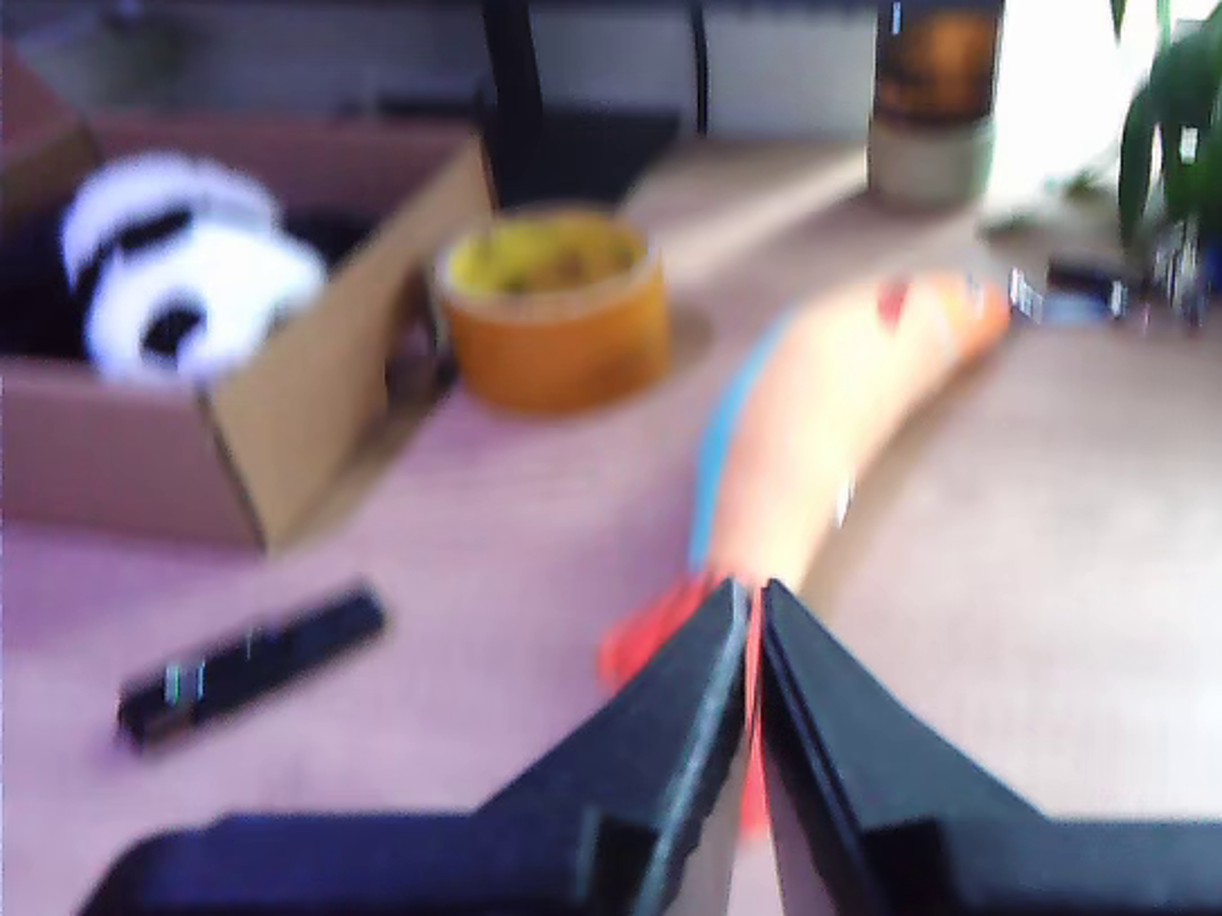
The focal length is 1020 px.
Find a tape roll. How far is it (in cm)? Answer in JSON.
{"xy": [601, 347], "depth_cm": 37.9}
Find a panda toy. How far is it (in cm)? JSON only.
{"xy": [183, 266], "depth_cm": 33.3}
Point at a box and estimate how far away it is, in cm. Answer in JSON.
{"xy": [232, 460], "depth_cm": 30.9}
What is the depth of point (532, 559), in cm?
33.1
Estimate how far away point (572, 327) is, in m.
0.369
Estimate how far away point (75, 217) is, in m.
0.401
